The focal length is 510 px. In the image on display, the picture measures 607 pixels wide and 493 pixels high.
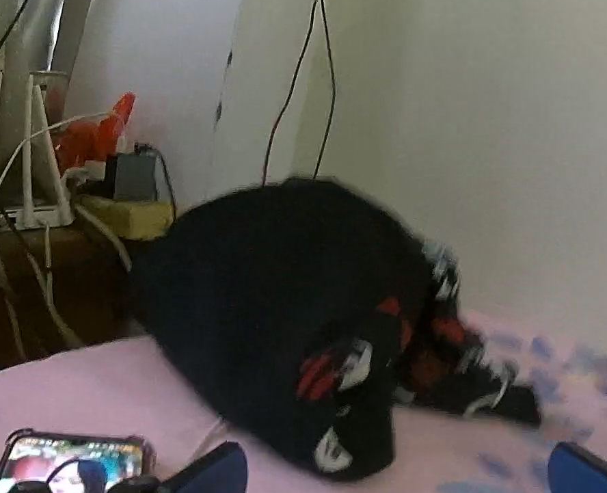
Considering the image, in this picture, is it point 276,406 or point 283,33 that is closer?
point 276,406

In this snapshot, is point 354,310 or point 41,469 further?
point 354,310

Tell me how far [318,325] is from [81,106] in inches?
29.35

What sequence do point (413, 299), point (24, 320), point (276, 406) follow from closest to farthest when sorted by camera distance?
1. point (276, 406)
2. point (413, 299)
3. point (24, 320)

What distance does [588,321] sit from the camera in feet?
1.579

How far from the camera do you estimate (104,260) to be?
0.573 m

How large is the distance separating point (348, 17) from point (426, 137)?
22.0 centimetres

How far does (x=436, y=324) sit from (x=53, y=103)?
2.197 ft

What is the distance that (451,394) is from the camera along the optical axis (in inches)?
12.92

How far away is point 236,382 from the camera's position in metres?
0.275

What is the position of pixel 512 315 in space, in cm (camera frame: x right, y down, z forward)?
(23.5, 7.5, 54.0)

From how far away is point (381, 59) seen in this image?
63.9 centimetres

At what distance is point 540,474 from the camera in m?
0.272

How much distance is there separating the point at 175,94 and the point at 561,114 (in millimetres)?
487

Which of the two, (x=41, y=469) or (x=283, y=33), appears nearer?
(x=41, y=469)

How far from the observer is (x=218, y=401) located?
28.0cm

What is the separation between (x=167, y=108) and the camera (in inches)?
26.66

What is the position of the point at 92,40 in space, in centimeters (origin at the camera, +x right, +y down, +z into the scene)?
(-39.7, -38.3, 82.7)

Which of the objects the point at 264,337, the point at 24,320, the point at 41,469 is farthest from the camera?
the point at 24,320

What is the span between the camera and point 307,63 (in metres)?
0.684

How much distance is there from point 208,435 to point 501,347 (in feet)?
1.100

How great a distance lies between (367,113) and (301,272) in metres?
0.375

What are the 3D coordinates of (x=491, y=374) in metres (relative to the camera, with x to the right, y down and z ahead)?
(0.132, 0.089, 0.335)
